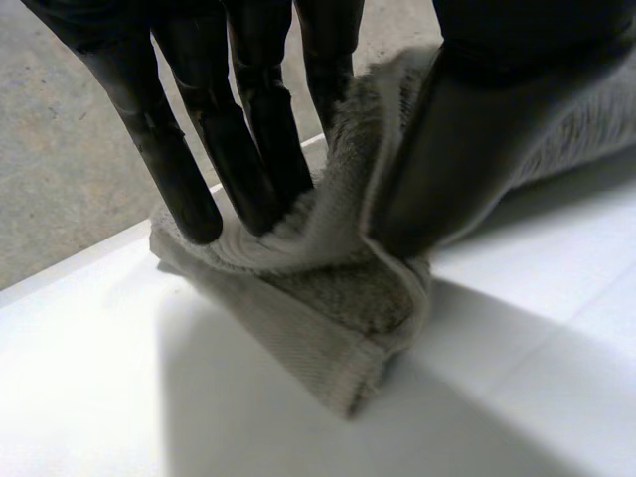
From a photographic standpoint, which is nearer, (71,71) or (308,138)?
(71,71)

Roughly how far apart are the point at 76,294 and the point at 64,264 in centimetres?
15.0

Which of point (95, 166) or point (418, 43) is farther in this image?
point (418, 43)

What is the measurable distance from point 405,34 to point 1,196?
64.8 cm

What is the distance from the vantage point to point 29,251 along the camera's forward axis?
497mm

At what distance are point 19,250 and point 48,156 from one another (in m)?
0.126

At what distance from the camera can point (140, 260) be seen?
38.3 centimetres

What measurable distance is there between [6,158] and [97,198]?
106mm

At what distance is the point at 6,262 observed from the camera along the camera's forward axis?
1.604ft

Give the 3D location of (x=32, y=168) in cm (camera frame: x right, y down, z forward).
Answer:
(-35.7, -9.1, 48.1)

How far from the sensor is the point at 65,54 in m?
0.474

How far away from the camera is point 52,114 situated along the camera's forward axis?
48.0 cm

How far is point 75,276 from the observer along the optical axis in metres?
0.421

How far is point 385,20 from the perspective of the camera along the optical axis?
0.646 meters

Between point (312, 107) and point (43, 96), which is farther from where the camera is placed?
point (312, 107)

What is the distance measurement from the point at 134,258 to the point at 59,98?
0.251 metres

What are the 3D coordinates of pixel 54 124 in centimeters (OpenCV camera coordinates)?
(-33.1, -14.6, 48.3)

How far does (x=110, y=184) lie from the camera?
1.710ft

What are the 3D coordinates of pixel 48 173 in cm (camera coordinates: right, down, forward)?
(-34.3, -8.7, 48.9)

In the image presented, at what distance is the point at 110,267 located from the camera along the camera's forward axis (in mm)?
402

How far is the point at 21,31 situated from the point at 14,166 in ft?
0.517
